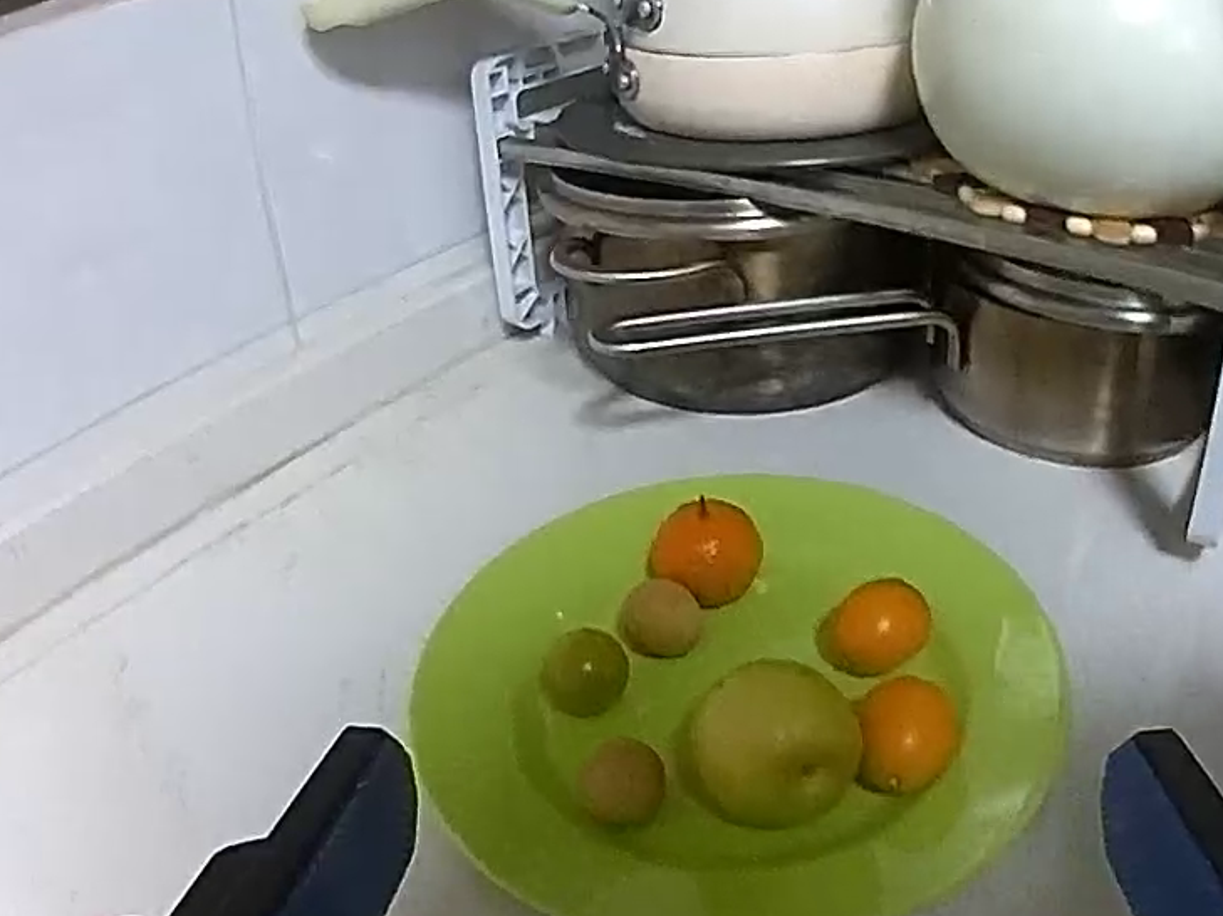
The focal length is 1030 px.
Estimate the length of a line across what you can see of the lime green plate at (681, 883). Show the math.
Physical size ≈ 21.7 cm
Edges: (411, 716), (1066, 716)
Apparent size = 1066 - 411 = 655 px
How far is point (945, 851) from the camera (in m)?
0.28
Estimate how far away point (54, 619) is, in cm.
39.2
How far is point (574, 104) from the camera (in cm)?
53.5
